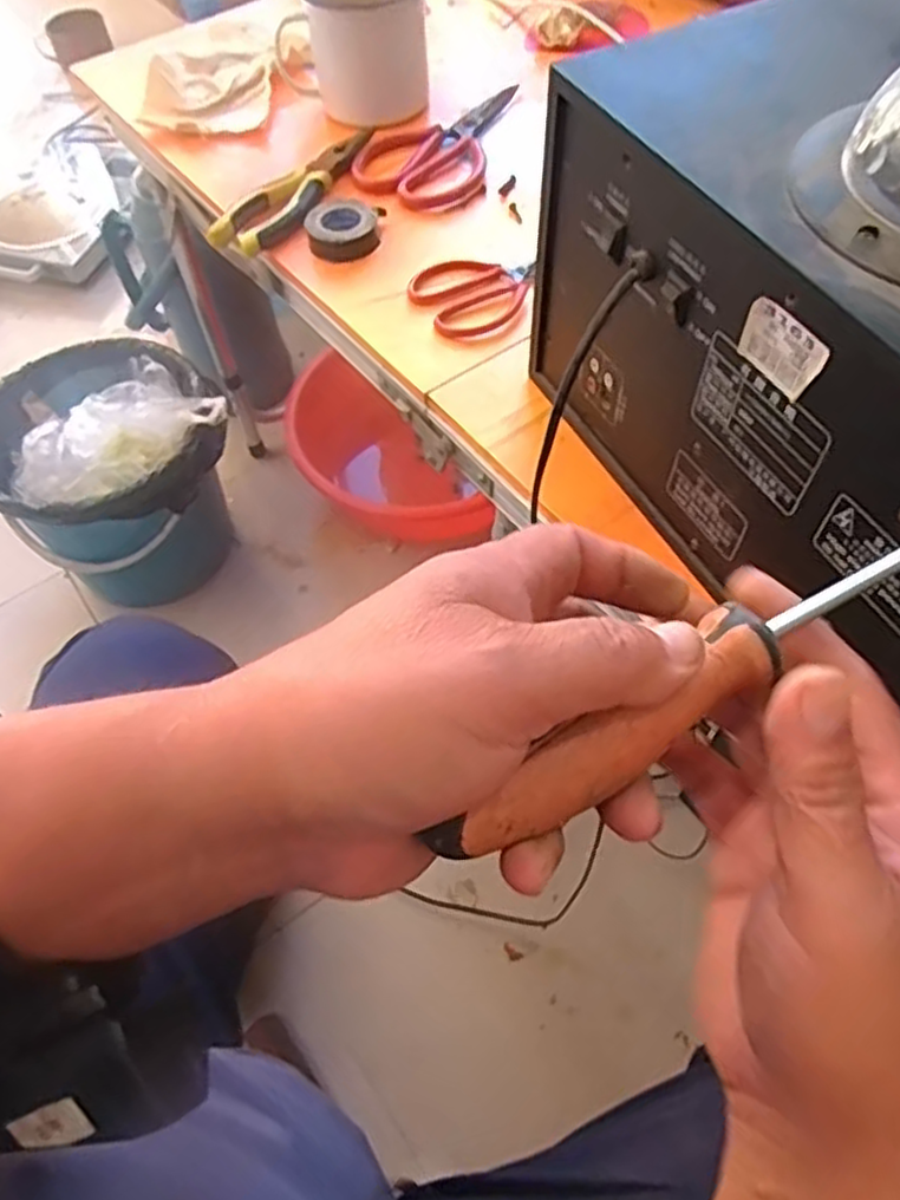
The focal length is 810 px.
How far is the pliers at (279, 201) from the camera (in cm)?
64.6
